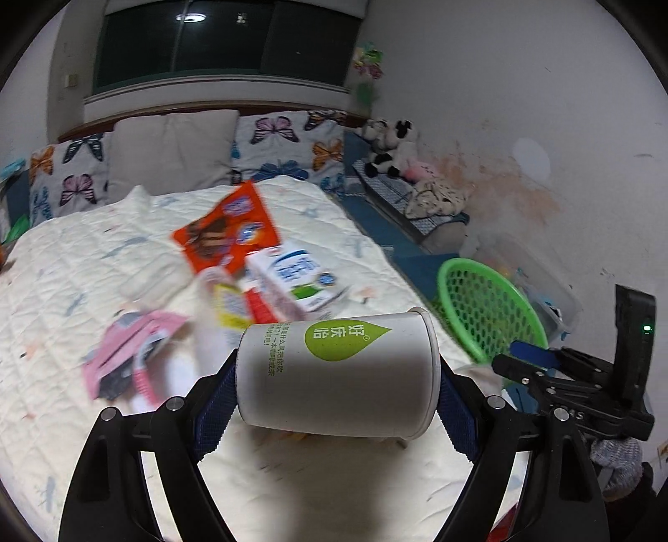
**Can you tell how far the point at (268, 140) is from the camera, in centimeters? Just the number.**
97.0

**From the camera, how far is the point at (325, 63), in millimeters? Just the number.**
1484

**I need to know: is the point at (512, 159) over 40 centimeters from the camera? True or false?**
true

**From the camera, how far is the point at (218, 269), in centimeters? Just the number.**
25.4

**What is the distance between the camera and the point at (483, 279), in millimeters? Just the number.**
468

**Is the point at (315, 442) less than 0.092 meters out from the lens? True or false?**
false

